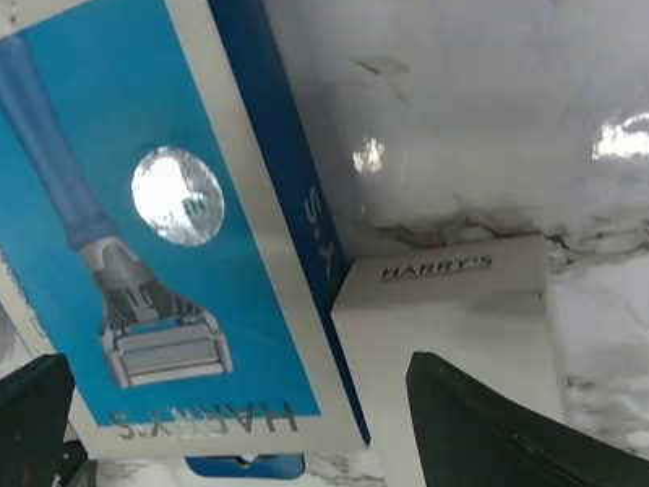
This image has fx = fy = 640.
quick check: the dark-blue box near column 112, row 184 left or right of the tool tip left
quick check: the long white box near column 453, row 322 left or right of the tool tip right
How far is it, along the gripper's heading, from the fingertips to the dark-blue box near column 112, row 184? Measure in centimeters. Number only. 5.8
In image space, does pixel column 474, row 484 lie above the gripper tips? no
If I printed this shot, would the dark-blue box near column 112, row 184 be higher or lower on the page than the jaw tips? higher
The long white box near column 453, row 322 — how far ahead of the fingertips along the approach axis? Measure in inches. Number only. 0.7
